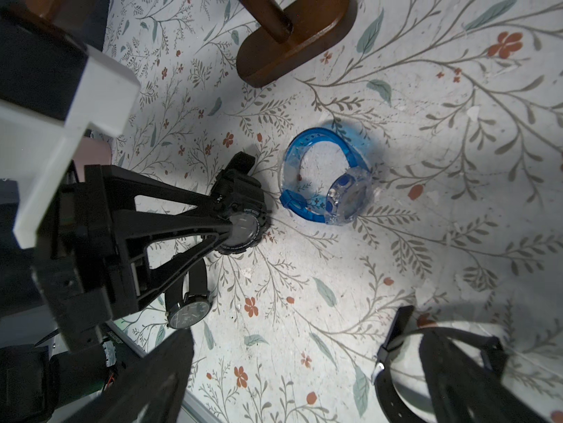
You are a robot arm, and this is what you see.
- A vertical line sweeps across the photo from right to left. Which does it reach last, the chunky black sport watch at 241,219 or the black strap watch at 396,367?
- The chunky black sport watch.
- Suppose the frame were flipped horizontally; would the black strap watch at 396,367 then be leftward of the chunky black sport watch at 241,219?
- Yes.
